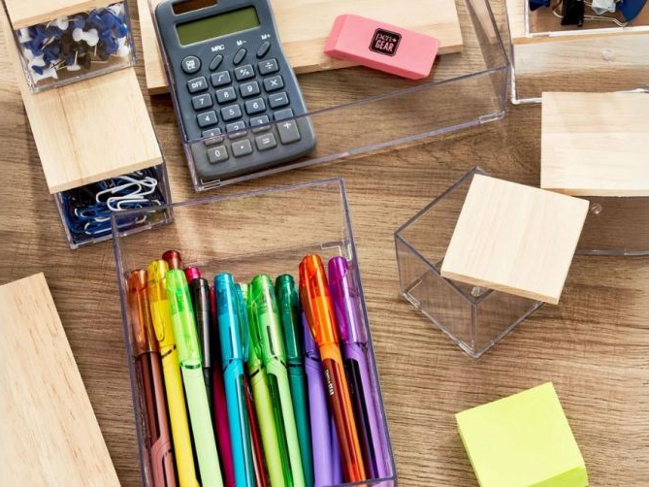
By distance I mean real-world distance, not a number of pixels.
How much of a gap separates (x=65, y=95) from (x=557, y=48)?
0.42 m

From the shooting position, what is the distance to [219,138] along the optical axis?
3.07 ft

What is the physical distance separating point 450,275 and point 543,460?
0.15 m

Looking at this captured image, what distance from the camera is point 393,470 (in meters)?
0.81

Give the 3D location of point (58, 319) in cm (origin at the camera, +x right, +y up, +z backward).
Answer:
(-21, -6, -90)

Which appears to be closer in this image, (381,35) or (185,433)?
(185,433)

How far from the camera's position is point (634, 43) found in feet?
3.15

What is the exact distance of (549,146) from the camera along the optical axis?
89 centimetres

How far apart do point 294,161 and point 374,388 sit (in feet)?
0.73

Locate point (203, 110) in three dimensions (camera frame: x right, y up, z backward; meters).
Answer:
(-0.10, 0.11, -0.95)

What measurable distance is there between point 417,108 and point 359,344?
227 mm

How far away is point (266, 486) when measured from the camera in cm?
82

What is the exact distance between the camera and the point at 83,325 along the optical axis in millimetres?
915

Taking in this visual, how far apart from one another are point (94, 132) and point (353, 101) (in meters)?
0.22

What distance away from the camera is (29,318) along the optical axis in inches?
35.5

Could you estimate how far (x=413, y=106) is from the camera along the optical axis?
960mm

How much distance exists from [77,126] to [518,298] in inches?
14.8

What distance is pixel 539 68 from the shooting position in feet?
3.23

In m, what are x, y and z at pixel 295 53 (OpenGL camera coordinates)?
(-0.03, 0.16, -0.98)
